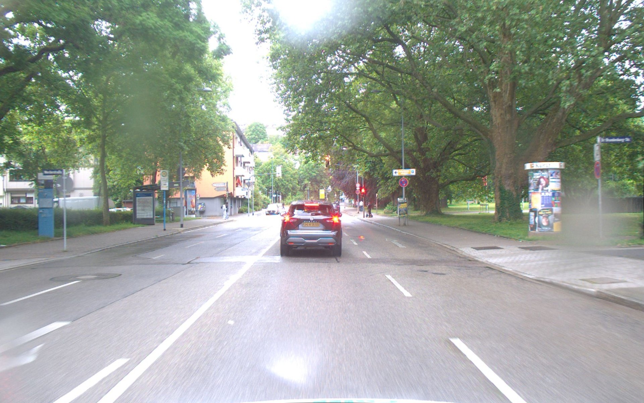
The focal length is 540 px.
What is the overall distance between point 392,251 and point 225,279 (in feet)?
28.0

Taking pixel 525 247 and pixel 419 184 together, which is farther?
pixel 419 184

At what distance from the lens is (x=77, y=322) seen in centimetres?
715

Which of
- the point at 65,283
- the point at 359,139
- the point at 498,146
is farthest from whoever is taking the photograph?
the point at 359,139

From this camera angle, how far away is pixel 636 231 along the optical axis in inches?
845

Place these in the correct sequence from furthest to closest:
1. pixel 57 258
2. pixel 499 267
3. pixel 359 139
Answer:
pixel 359 139, pixel 57 258, pixel 499 267

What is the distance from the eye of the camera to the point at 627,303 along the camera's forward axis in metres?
8.47

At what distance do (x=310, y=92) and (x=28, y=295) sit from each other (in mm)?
26753

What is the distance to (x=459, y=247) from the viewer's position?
1940 centimetres

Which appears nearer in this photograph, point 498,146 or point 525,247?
point 525,247

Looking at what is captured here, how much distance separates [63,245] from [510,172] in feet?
69.7

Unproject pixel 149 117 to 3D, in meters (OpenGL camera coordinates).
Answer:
(-11.84, 5.10, -35.98)

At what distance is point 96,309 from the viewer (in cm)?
804

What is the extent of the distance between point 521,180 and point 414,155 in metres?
19.5

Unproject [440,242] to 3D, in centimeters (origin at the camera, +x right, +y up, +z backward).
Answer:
(449, -168, -2139)

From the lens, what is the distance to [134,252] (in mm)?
19186

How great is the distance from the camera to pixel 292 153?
47.7 metres

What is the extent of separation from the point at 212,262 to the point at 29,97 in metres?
22.1

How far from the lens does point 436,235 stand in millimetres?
25080

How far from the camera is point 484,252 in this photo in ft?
57.3

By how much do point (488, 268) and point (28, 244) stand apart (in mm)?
17480

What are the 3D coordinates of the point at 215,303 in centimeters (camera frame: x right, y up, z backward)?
(-171, -153, -827)
